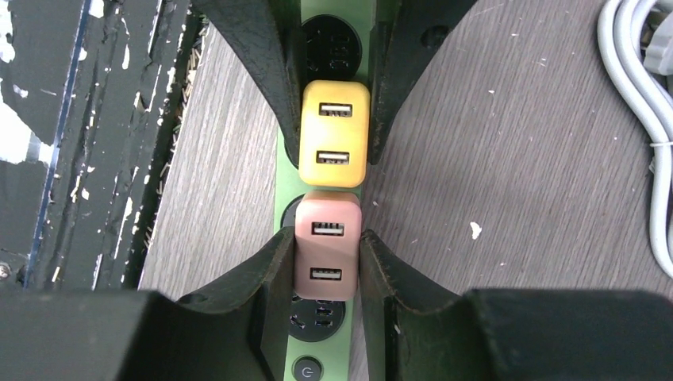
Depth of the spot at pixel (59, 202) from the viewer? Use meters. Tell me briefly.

The distance between the lens and the spot at pixel (59, 202) is 0.21 meters.

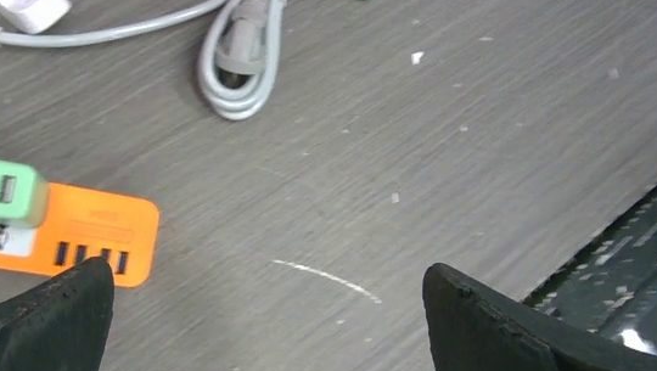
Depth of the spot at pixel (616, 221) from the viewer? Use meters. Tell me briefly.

The distance between the lens and the spot at pixel (616, 221) is 0.45 meters.

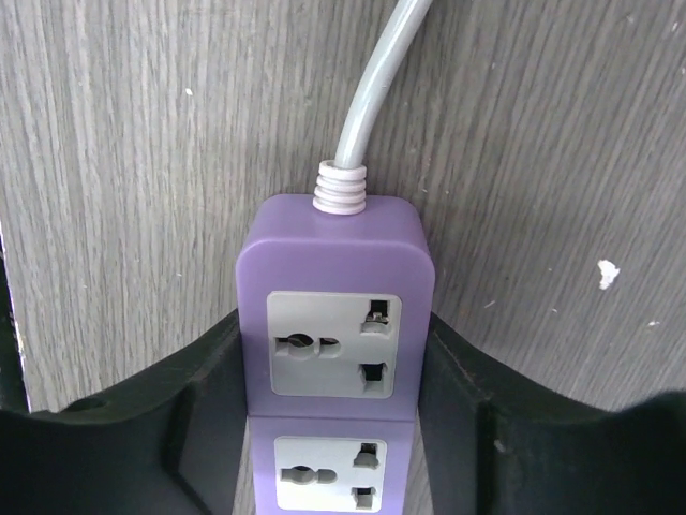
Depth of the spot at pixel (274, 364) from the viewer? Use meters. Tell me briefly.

The distance between the lens and the spot at pixel (274, 364) is 0.11 meters.

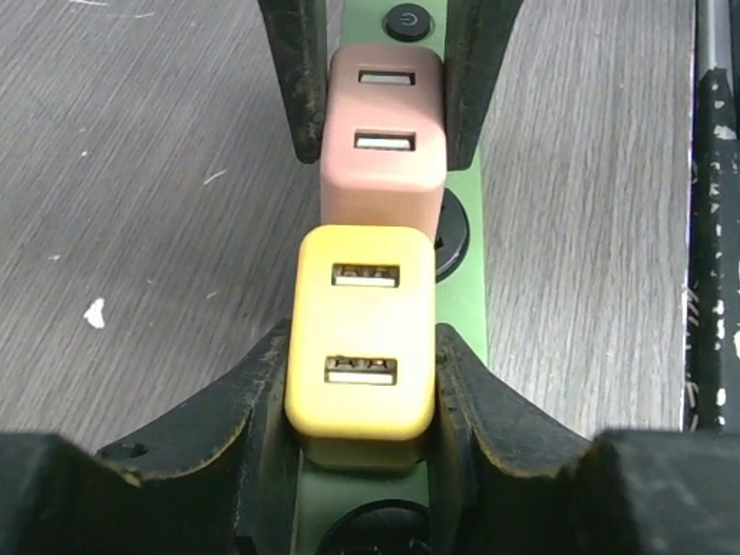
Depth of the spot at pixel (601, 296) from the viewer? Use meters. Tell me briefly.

The distance between the lens and the spot at pixel (601, 296) is 0.22 meters.

